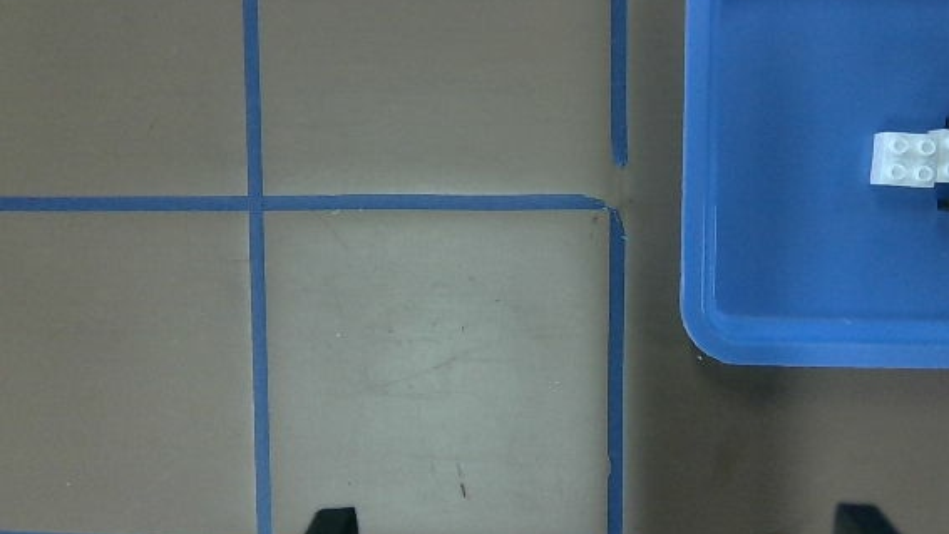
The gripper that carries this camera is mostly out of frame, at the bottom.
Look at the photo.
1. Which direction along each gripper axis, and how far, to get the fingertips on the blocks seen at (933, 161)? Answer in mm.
It's 224 mm to the right, 67 mm up and 323 mm forward in the gripper's frame.
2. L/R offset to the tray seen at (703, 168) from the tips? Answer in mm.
Looks like 84 mm to the right.
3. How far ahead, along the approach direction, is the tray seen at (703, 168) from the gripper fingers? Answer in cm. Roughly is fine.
32 cm.
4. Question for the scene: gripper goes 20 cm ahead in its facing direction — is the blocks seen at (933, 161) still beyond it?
yes
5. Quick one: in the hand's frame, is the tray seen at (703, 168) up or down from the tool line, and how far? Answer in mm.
The TCP, moving up or down in the gripper's frame to center on the tray seen at (703, 168), needs to go 63 mm up.
